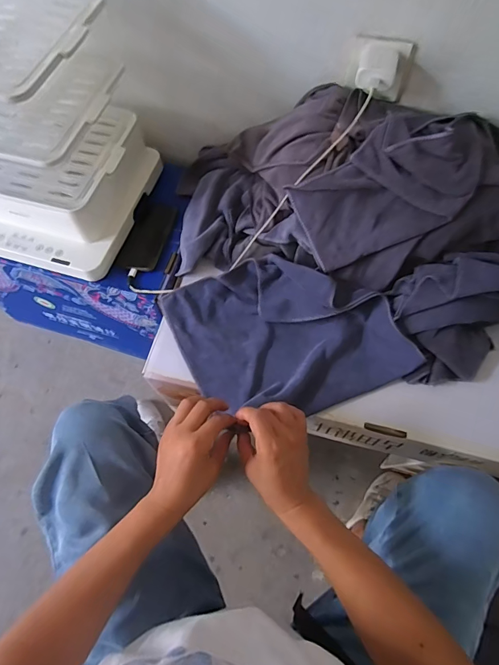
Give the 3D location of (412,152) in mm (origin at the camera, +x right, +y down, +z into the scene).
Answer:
(224, -248, 527)

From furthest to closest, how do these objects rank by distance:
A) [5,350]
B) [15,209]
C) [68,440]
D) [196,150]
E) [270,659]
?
[5,350], [196,150], [15,209], [68,440], [270,659]

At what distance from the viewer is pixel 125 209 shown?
733mm

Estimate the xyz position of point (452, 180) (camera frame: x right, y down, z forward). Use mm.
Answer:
(279, -209, 526)

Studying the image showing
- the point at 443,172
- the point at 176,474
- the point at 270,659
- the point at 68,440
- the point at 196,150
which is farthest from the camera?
the point at 196,150

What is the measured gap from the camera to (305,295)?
61.8 cm

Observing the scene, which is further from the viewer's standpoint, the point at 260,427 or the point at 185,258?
the point at 185,258

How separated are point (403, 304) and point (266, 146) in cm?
34.3

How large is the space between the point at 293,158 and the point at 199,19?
25.2 centimetres

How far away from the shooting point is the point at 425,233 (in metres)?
0.55

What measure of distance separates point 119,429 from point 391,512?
38.0cm

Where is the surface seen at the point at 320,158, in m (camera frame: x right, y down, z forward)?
(0.106, -0.258, 0.568)

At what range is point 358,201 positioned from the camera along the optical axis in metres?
0.56

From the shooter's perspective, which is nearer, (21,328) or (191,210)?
(191,210)

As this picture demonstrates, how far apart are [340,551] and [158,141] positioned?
30.35 inches

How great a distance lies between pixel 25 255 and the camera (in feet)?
2.29

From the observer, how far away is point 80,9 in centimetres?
52.5

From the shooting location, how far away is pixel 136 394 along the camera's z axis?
98.3 centimetres

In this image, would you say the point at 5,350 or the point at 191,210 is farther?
the point at 5,350

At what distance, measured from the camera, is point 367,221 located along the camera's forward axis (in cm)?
57.2

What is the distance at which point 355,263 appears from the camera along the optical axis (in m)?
0.61

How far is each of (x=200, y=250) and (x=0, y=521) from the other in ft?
2.49

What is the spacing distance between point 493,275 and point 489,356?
143 millimetres
